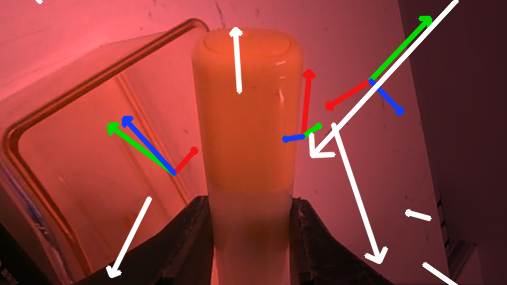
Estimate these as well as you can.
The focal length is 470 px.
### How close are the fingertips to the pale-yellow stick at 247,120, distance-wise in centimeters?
4.6

